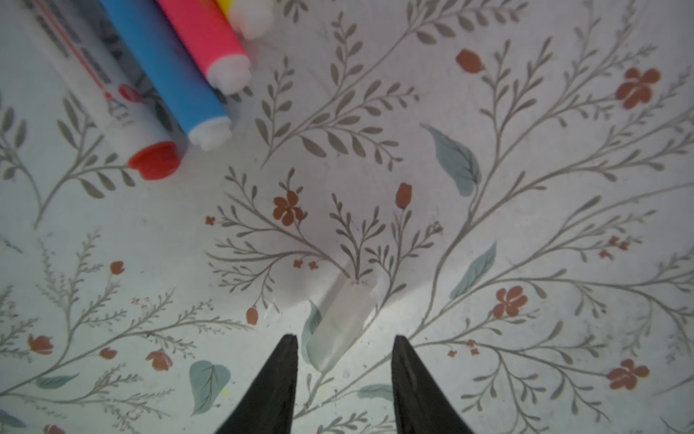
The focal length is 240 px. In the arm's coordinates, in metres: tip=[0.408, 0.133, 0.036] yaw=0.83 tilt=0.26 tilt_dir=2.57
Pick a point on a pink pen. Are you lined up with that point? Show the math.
Pink pen: at (199, 33)
Where the gripper would land: (343, 318)
Gap right in the picture: about -0.044 m
Gap up in the picture: about 0.102 m
Picture right, in the arm's axes = (cos(yaw), sin(yaw)) = (cos(0.83), sin(0.83)) = (0.675, 0.738)
Picture up, in the arm's axes = (-sin(yaw), cos(yaw)) = (-0.738, 0.675)
Move = gap right * picture right + gap up * picture up = -0.044 * (0.675, 0.738) + 0.102 * (-0.738, 0.675) = (-0.105, 0.036) m
Goal = tip + move = (0.408, 0.133) + (-0.105, 0.036) = (0.303, 0.169) m
Distance to move = sqrt((-0.105)^2 + 0.036^2) = 0.111 m
Lined up (within 0.02 m)? 0.111 >= 0.02, so no
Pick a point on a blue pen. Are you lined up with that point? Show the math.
Blue pen: at (165, 68)
Where the gripper would land: (343, 318)
Gap right in the picture: about -0.057 m
Gap up in the picture: about 0.095 m
Picture right, in the arm's axes = (cos(yaw), sin(yaw)) = (cos(0.83), sin(0.83)) = (0.675, 0.738)
Picture up, in the arm's axes = (-sin(yaw), cos(yaw)) = (-0.738, 0.675)
Move = gap right * picture right + gap up * picture up = -0.057 * (0.675, 0.738) + 0.095 * (-0.738, 0.675) = (-0.109, 0.022) m
Goal = tip + move = (0.408, 0.133) + (-0.109, 0.022) = (0.299, 0.155) m
Distance to move = sqrt((-0.109)^2 + 0.022^2) = 0.111 m
Lined up (within 0.02 m)? 0.111 >= 0.02, so no
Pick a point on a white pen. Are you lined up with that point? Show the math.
White pen: at (98, 86)
Where the gripper would land: (343, 318)
Gap right in the picture: about -0.077 m
Gap up in the picture: about 0.089 m
Picture right, in the arm's axes = (cos(yaw), sin(yaw)) = (cos(0.83), sin(0.83)) = (0.675, 0.738)
Picture up, in the arm's axes = (-sin(yaw), cos(yaw)) = (-0.738, 0.675)
Move = gap right * picture right + gap up * picture up = -0.077 * (0.675, 0.738) + 0.089 * (-0.738, 0.675) = (-0.118, 0.003) m
Goal = tip + move = (0.408, 0.133) + (-0.118, 0.003) = (0.290, 0.136) m
Distance to move = sqrt((-0.118)^2 + 0.003^2) = 0.118 m
Lined up (within 0.02 m)? 0.118 >= 0.02, so no
